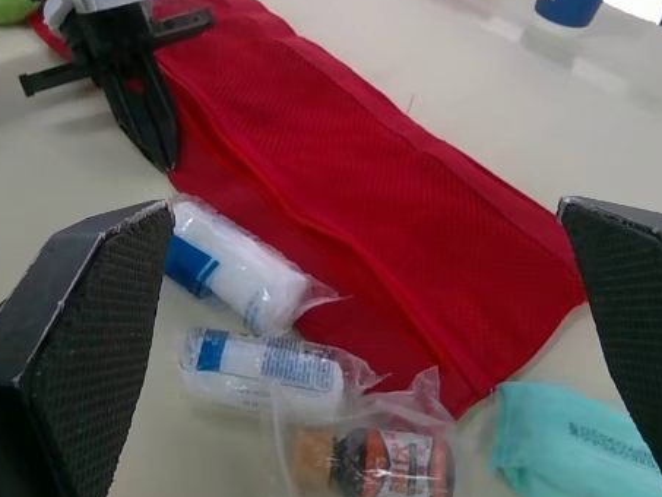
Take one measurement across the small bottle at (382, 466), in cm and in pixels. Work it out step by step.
Physical size ≈ 6.4 cm
Opposite edges: (293, 454), (454, 477)
Apparent size = √((454 − 293)² + (477 − 454)²) = 163 px
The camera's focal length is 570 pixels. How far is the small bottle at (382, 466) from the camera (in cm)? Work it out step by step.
Depth = focal length × physical size ÷ apparent size = 570 × 6.4 ÷ 163 = 22.4 cm
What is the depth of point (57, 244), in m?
0.075
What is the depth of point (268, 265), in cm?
27.6
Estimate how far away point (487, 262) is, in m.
0.314
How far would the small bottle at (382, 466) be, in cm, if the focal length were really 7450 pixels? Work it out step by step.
Depth = focal length × physical size ÷ apparent size = 7450 × 6.4 ÷ 163 = 292.5 cm
